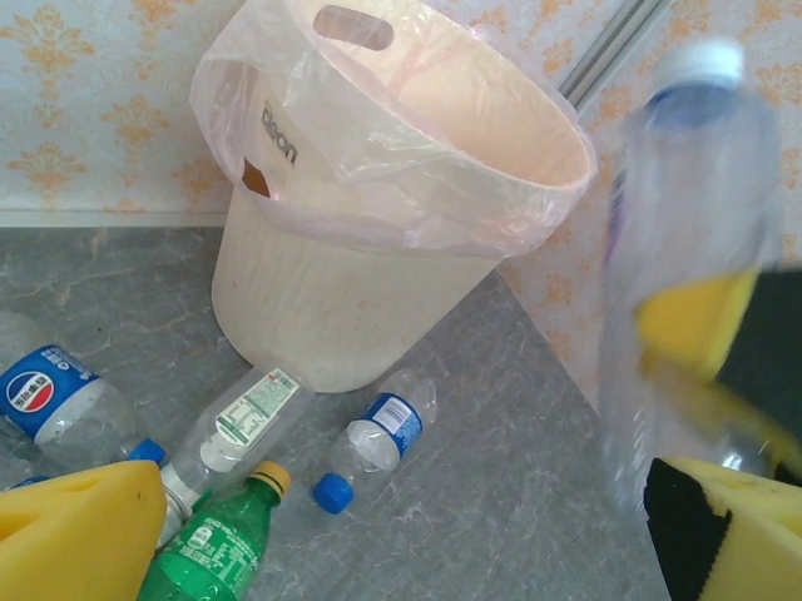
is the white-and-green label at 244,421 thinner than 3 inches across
Yes
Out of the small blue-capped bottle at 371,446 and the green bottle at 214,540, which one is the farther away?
The small blue-capped bottle is deeper.
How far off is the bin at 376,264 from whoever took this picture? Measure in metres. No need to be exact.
That's 0.35 metres.
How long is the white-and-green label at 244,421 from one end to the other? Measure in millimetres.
Looks like 73 millimetres.
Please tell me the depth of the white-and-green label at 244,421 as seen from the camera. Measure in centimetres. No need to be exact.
38 centimetres or so.
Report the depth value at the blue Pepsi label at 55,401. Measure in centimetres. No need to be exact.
I'd estimate 33 centimetres.
